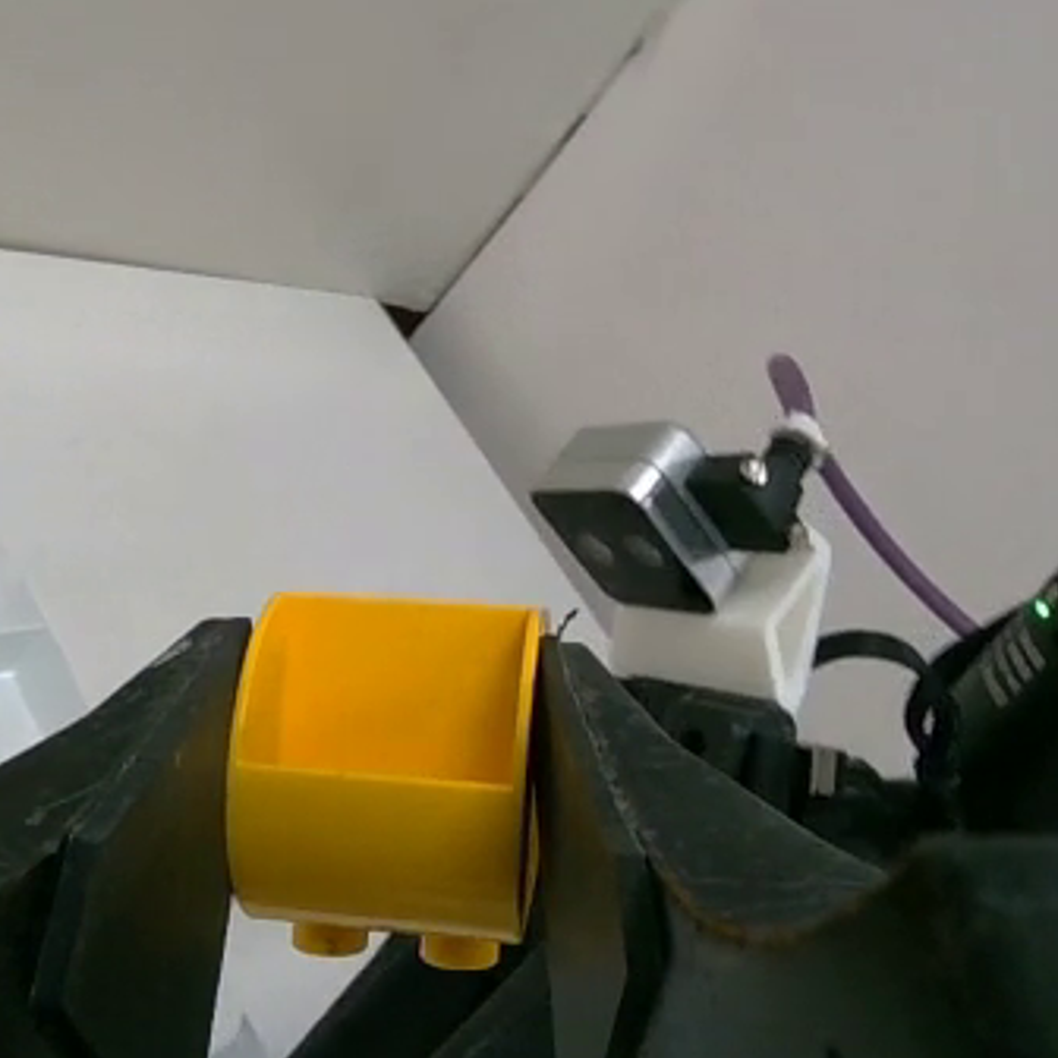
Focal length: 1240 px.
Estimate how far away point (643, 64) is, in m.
0.85
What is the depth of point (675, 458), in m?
0.27
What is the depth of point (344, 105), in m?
0.76
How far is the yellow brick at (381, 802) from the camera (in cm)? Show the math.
True span ≈ 3.6 cm
Endpoints: (378, 931), (388, 598)
Span in pixels = sqrt((388 - 378)^2 + (931 - 598)^2) = 333 px
Distance from the camera = focal length * true span / span in pixels = 1240 * 3.6 / 333 = 13.4 cm
